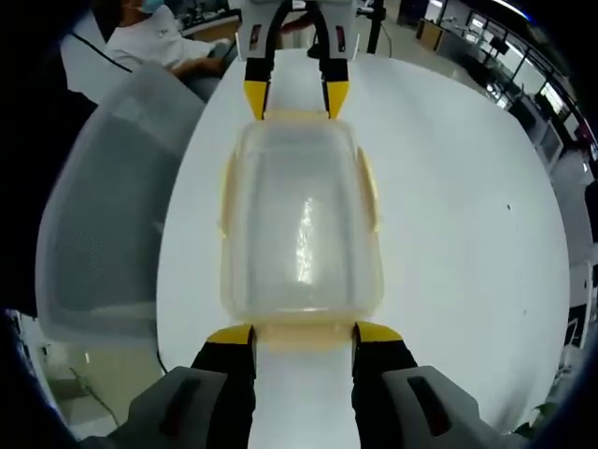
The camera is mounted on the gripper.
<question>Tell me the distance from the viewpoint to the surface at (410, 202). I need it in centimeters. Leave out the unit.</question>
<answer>22.8</answer>
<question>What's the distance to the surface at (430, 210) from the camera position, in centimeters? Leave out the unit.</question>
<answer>22.4</answer>
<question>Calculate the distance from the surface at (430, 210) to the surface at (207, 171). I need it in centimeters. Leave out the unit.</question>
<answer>31.1</answer>
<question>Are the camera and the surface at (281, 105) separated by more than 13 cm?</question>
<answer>Yes.</answer>
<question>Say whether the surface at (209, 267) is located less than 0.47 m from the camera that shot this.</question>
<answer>Yes.</answer>
